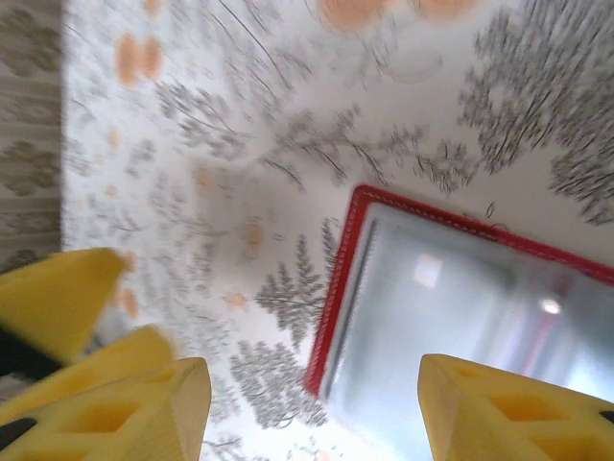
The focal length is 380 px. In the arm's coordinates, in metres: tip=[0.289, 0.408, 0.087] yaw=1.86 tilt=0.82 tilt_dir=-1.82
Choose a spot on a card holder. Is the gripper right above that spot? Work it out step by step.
Card holder: at (452, 288)
Going straight down, the gripper lands at: (433, 314)
Gap right in the picture ≈ 0.007 m
Gap up in the picture ≈ 0.010 m
Picture right, in the arm's axes = (cos(yaw), sin(yaw)) = (cos(1.86), sin(1.86)) = (-0.285, 0.958)
Picture up, in the arm's axes = (-sin(yaw), cos(yaw)) = (-0.958, -0.285)
Move = gap right · picture right + gap up · picture up = 0.007 · (-0.285, 0.958) + 0.010 · (-0.958, -0.285) = (-0.012, 0.004) m
Goal = tip + move = (0.289, 0.408) + (-0.012, 0.004) = (0.277, 0.412) m
Length of the move = √((-0.012)² + 0.004²) = 0.013 m
Lined up (within 0.02 m)? 0.013 < 0.02, so yes
